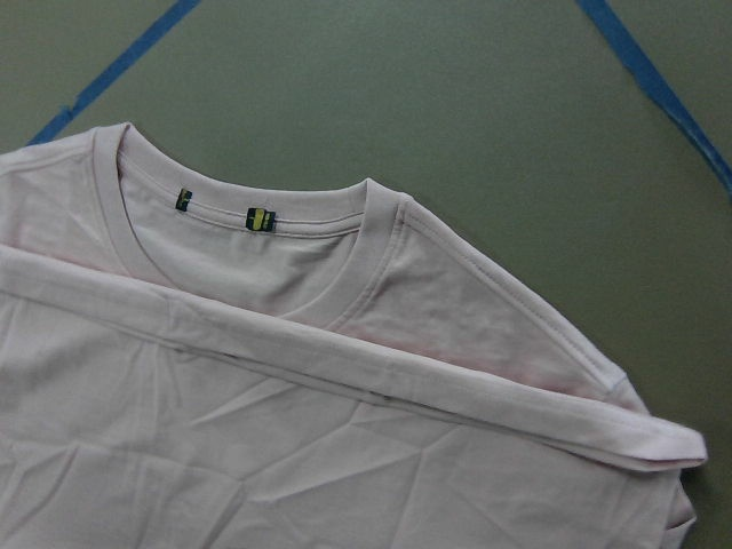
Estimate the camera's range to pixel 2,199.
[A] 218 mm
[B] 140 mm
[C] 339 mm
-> [C]
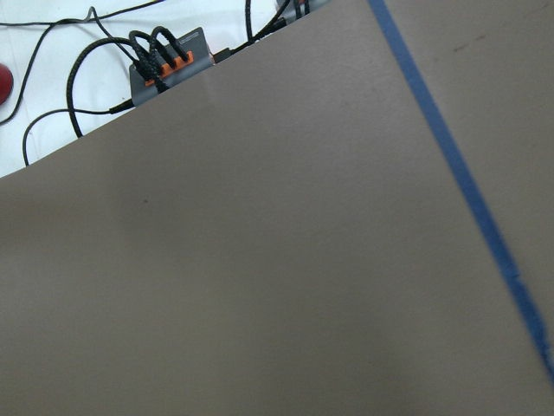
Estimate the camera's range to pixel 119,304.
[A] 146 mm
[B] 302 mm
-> [B]
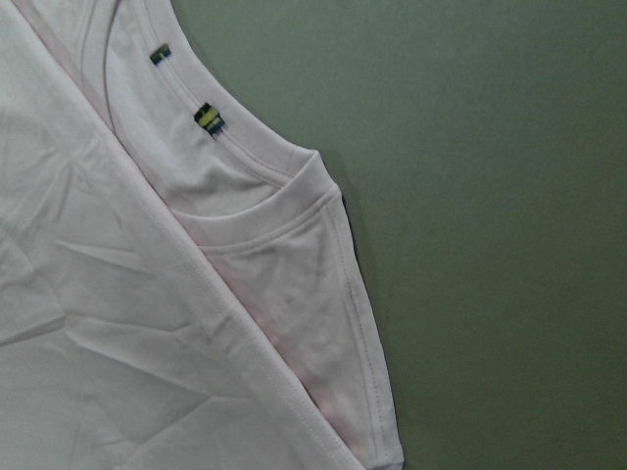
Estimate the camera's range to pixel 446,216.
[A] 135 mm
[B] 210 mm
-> [B]
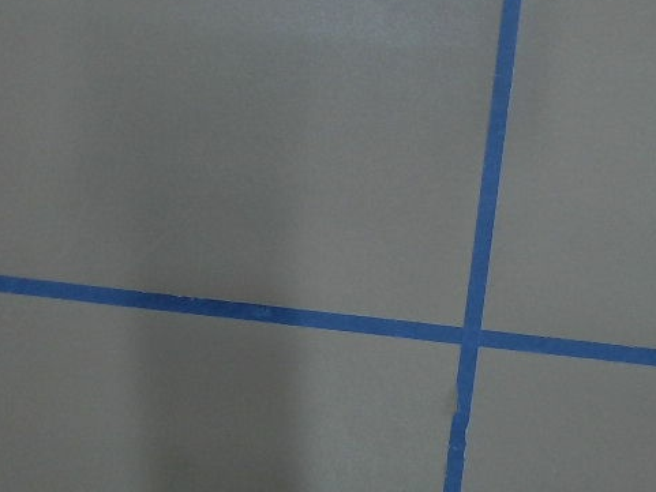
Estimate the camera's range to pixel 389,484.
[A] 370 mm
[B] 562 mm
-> [A]
